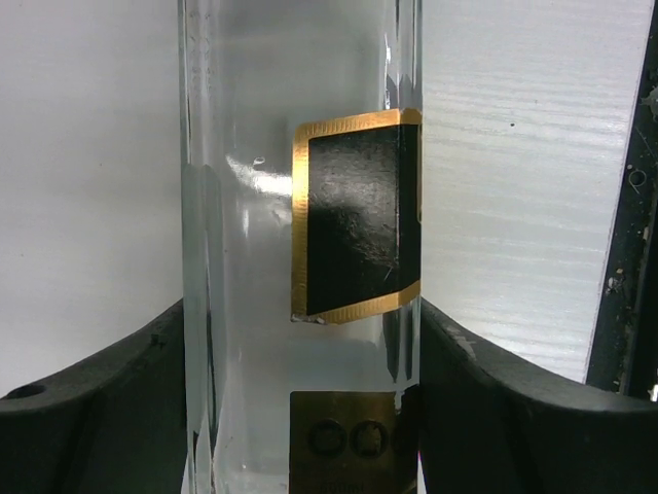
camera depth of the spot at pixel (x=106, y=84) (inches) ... 7.4
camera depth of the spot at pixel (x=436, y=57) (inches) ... 6.8
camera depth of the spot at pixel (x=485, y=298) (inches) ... 7.1
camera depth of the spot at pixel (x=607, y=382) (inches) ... 7.0
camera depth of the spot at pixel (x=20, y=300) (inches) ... 8.0
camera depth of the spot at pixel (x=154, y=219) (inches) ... 7.5
